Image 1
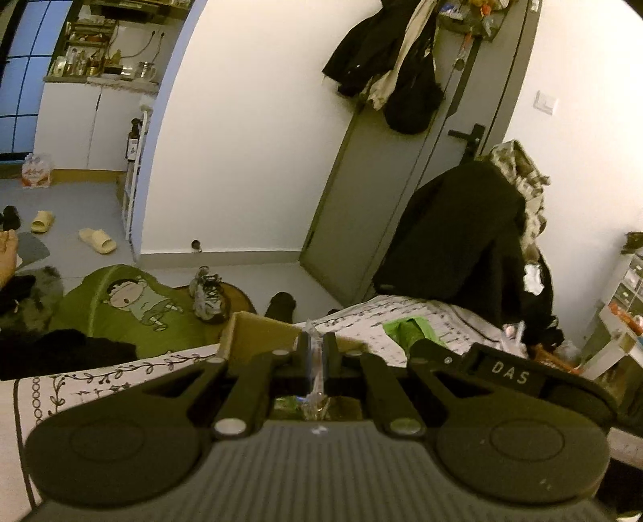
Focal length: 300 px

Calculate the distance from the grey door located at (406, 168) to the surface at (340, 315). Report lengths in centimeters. 94.5 centimeters
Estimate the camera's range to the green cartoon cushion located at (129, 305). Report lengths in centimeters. 92.2 centimeters
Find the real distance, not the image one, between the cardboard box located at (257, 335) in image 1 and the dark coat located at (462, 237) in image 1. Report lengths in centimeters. 48.1 centimeters
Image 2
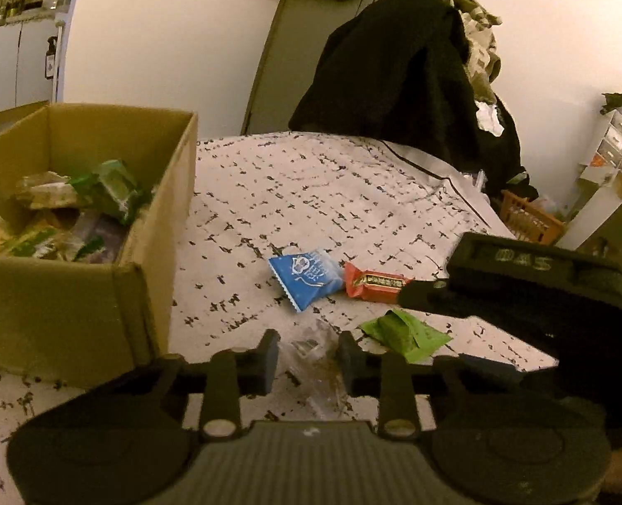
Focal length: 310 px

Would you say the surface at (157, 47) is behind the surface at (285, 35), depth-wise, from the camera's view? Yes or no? no
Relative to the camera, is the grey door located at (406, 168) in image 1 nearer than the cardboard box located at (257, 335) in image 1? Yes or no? no
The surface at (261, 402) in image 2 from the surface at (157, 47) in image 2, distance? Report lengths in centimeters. 129.1 centimeters
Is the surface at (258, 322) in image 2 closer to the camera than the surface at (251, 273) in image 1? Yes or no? yes
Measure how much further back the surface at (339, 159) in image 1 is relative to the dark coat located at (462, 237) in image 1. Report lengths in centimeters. 92.4 centimeters
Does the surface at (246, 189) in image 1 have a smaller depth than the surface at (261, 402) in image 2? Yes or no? no
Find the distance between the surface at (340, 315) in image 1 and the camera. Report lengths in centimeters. 52.1 centimeters
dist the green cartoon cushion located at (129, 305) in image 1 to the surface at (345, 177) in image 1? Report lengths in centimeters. 116.9 centimeters
